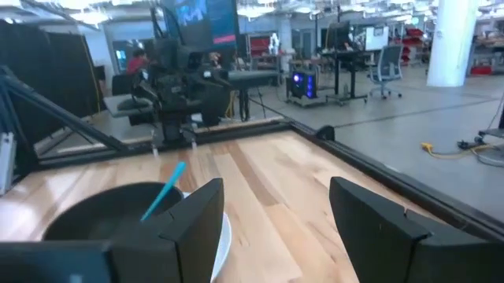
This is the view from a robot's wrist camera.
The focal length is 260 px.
three-part gripper move to the small black bowl seen at 111,211 ... left by 20.5 centimeters; down by 15.4 centimeters; forward by 19.8 centimeters
